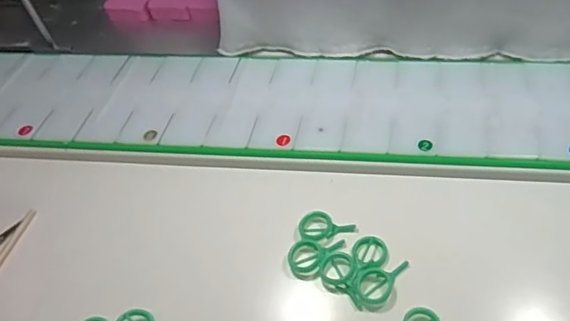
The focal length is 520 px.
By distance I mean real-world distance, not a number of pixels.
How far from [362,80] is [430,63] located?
66 mm

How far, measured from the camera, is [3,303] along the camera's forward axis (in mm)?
401

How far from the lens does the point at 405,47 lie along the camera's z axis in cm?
46.6

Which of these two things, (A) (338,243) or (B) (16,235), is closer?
(A) (338,243)

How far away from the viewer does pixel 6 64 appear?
573 millimetres

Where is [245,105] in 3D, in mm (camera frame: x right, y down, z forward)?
(-32, -50, 463)

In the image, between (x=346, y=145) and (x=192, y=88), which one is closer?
(x=346, y=145)

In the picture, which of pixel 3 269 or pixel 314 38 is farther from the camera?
pixel 314 38

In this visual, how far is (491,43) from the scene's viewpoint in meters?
0.445

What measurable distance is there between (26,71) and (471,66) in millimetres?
437

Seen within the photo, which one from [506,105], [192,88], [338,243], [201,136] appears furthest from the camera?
[192,88]

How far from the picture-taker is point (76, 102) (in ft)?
1.680

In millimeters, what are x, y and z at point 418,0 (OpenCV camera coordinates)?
(117, -140, 428)

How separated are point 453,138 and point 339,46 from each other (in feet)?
0.492

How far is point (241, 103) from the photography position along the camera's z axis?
0.467 meters

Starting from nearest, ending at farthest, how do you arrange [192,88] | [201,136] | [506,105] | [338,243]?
[338,243], [506,105], [201,136], [192,88]

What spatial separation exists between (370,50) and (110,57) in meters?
0.265

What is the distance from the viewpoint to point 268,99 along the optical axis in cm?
46.4

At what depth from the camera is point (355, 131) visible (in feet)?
1.370

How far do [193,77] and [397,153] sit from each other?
0.216m

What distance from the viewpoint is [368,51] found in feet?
1.586

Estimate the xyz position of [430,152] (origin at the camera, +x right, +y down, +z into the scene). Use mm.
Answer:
(115, -6, 392)

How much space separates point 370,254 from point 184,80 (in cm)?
25.6
